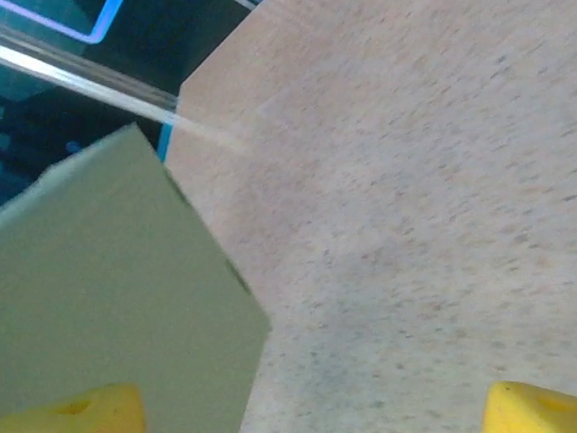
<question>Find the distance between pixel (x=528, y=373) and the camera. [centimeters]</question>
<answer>Estimated at 21 centimeters.</answer>
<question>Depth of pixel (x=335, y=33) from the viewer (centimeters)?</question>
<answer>It's about 43 centimeters away.</answer>
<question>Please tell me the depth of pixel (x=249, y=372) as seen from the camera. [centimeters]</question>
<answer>Roughly 19 centimeters from the viewpoint.</answer>
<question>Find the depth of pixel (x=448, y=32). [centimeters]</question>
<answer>Close to 31 centimeters.</answer>
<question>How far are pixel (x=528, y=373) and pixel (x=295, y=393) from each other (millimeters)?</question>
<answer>Estimated: 178 millimeters.</answer>
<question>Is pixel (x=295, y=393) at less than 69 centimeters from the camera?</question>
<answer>Yes</answer>
